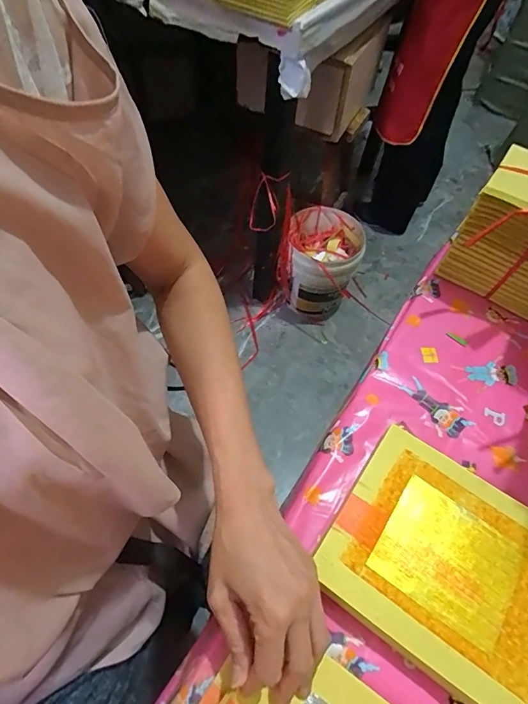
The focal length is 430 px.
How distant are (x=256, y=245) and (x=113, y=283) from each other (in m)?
1.13

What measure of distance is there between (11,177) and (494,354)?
1.627ft

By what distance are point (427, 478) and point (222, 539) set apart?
19.8cm

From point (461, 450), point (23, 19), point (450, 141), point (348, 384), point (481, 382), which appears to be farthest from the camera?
point (450, 141)

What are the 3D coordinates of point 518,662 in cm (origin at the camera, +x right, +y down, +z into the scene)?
(19.2, 23.4, 32.3)

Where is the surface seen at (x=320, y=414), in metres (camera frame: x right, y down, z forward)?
(0.168, 0.187, 1.270)

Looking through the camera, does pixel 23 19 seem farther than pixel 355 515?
No

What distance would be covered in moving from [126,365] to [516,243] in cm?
42.7

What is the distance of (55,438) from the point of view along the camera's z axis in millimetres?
219

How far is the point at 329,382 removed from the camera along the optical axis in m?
1.33

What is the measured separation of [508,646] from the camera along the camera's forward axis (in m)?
0.33

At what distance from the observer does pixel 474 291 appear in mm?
544

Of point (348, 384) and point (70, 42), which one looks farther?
point (348, 384)

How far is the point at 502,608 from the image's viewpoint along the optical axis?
34.0 centimetres

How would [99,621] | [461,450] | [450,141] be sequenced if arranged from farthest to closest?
[450,141] → [461,450] → [99,621]

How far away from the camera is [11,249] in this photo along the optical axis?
20.5 cm

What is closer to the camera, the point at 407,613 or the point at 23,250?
the point at 23,250

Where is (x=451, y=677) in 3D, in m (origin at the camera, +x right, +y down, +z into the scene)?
(0.138, 0.240, 0.315)

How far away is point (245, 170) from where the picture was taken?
4.069ft

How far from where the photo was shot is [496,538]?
0.37 metres

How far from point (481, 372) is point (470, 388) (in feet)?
0.09

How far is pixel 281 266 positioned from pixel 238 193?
0.26m

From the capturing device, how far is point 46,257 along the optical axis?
0.740 ft
